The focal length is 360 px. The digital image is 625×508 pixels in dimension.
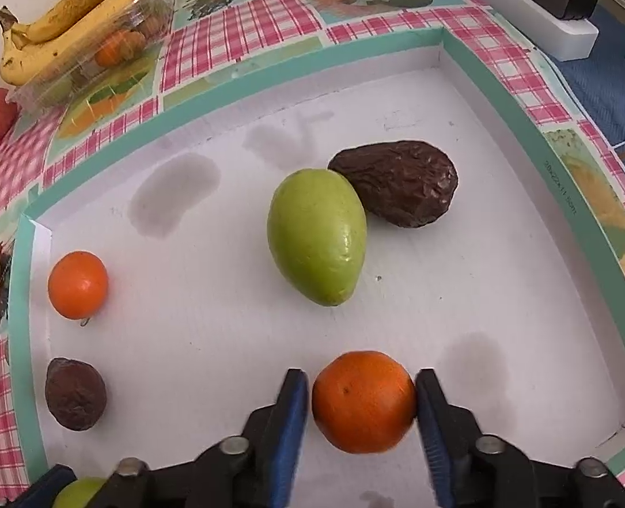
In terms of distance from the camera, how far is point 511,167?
15.1cm

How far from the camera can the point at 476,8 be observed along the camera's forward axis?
20.1 centimetres

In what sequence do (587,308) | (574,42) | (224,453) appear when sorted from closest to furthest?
(224,453), (587,308), (574,42)

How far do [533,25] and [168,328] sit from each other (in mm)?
307

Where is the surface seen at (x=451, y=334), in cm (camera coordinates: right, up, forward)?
(5.4, -3.2, 12.9)

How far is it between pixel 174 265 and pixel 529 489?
0.547 feet

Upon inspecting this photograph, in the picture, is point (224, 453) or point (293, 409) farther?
point (293, 409)

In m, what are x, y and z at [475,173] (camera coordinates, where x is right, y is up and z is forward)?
(0.077, 0.040, 0.154)

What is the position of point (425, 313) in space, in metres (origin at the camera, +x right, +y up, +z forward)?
(0.045, -0.023, 0.134)

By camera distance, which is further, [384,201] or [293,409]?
[384,201]

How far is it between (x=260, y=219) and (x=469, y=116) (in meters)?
0.122

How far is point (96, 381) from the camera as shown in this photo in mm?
136

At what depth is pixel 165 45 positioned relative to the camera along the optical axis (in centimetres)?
26.2

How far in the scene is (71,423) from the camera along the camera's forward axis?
0.408ft

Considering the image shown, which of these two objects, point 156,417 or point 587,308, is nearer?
point 587,308

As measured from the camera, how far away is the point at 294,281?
12.9cm

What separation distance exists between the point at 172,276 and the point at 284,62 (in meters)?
0.123

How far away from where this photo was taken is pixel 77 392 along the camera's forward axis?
0.412 feet

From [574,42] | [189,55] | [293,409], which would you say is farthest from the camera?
[189,55]

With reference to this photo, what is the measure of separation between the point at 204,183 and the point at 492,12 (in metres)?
0.239

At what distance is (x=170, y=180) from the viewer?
0.188m

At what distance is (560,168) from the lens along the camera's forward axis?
119 mm

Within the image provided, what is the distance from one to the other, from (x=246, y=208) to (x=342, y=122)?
0.067 metres
